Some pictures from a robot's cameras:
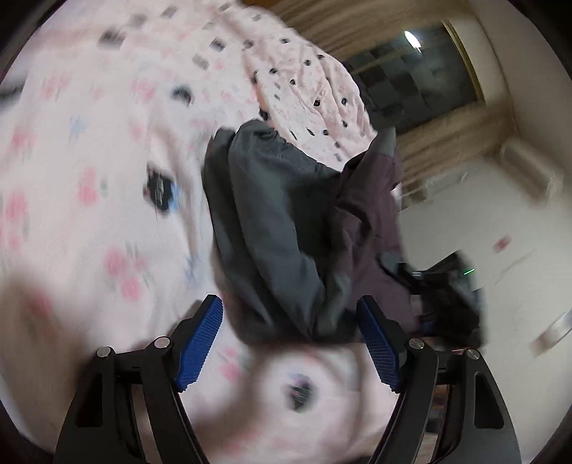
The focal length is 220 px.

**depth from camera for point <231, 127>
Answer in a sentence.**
Looking through the camera, point <231, 127> is about 21.8 centimeters away.

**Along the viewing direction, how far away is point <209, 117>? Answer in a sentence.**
Along the camera's viewing axis, point <209, 117> is 18.9 centimeters out.

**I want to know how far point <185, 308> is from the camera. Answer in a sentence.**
Looking through the camera, point <185, 308> is about 10.0 centimeters away.

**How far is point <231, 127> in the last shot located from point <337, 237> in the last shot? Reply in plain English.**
Straight-line distance, point <231, 127> in the last shot to point <337, 237> in the last shot: 17.7 centimeters.

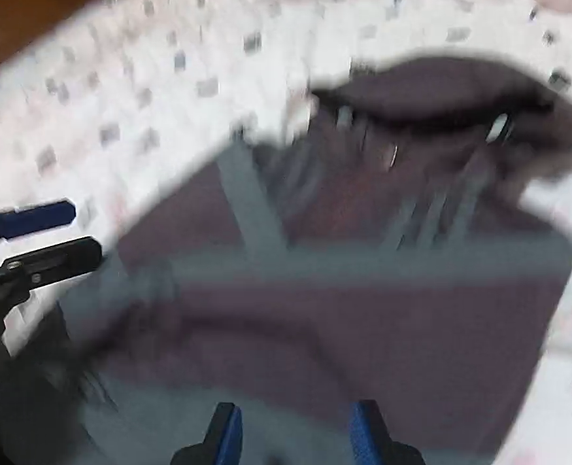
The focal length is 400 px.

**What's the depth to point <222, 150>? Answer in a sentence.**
The distance between the lens and point <222, 150> is 31.4 centimeters.

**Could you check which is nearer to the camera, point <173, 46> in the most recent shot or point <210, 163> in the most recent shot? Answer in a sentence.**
Between point <173, 46> in the most recent shot and point <210, 163> in the most recent shot, the lens is nearest to point <210, 163> in the most recent shot.

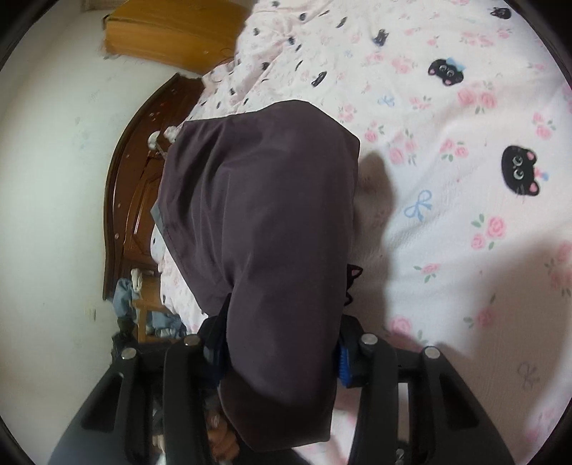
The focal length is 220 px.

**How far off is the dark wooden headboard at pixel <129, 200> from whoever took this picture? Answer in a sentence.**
Looking through the camera, the dark wooden headboard at pixel <129, 200> is about 117.2 centimeters away.

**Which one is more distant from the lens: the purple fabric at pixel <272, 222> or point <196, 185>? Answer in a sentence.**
Of the purple fabric at pixel <272, 222> and point <196, 185>, the camera is farther from point <196, 185>.

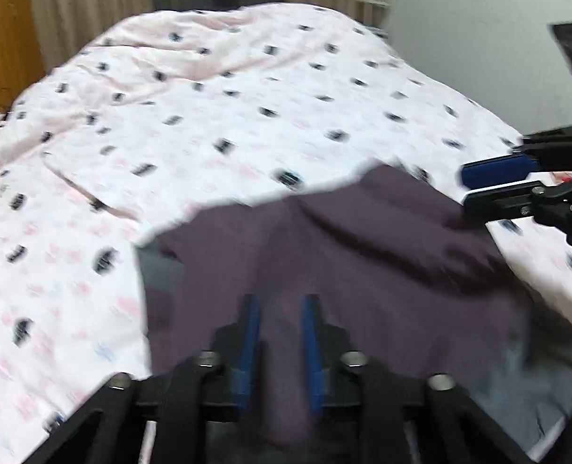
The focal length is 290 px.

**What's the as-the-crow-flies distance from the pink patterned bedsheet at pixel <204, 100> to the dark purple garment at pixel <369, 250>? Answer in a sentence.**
Measured point to point, the pink patterned bedsheet at pixel <204, 100> and the dark purple garment at pixel <369, 250> are 48.7 centimeters apart.

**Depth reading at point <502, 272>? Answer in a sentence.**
Point <502, 272> sits 16.2 centimeters from the camera.

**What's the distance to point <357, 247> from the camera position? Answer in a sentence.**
Measured from the camera, point <357, 247> is 19.0 centimeters away.

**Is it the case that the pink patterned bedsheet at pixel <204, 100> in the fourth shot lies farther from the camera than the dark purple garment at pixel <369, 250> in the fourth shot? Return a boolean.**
True

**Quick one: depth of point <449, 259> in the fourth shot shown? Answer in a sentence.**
The distance between the lens and point <449, 259> in the fourth shot shown is 16.9 centimeters.

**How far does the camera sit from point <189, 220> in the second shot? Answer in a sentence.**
From the look of it, point <189, 220> in the second shot is 27.2 centimeters from the camera.

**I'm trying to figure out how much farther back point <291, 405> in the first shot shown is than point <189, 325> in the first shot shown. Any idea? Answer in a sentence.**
The difference in camera distance, point <291, 405> in the first shot shown minus point <189, 325> in the first shot shown, is 4.1 centimeters.

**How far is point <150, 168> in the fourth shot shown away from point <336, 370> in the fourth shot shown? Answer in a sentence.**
The Euclidean distance from point <150, 168> in the fourth shot shown to point <336, 370> in the fourth shot shown measures 37.4 centimeters.

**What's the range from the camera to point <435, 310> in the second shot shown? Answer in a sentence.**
The camera is separated from point <435, 310> in the second shot shown by 19.0 centimeters.

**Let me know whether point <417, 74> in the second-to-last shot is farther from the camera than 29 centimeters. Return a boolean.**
False

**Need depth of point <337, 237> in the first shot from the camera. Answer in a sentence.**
The photo places point <337, 237> in the first shot at a depth of 13.8 centimeters.

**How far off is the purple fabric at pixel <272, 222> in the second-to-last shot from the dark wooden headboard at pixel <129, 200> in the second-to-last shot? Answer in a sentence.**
The dark wooden headboard at pixel <129, 200> in the second-to-last shot and the purple fabric at pixel <272, 222> in the second-to-last shot are 148.2 centimeters apart.

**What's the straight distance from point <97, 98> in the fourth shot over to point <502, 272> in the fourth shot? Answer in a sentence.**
The straight-line distance between point <97, 98> in the fourth shot and point <502, 272> in the fourth shot is 81.2 centimeters.

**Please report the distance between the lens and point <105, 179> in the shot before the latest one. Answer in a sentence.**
The depth of point <105, 179> in the shot before the latest one is 109.2 centimeters.

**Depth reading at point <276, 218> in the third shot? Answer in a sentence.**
The camera is separated from point <276, 218> in the third shot by 9.1 centimeters.

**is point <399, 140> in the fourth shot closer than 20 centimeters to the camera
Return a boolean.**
False

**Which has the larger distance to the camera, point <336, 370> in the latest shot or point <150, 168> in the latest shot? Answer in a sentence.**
Between point <336, 370> in the latest shot and point <150, 168> in the latest shot, the greater distance from the camera belongs to point <150, 168> in the latest shot.

